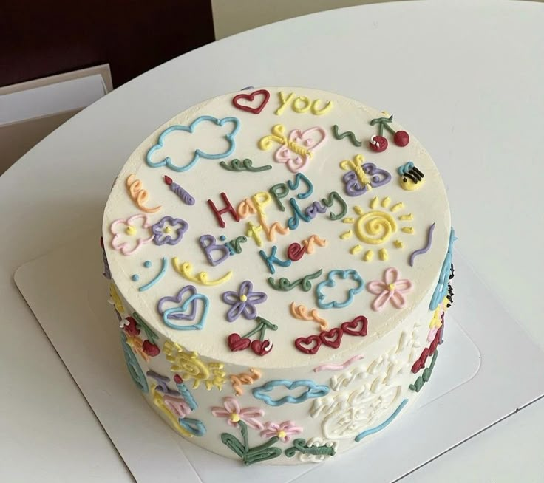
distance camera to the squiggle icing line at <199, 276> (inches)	26
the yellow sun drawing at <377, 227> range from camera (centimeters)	66
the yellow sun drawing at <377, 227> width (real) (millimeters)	32
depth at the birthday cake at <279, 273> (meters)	0.65
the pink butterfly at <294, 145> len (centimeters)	3
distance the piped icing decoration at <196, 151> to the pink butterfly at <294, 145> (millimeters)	48
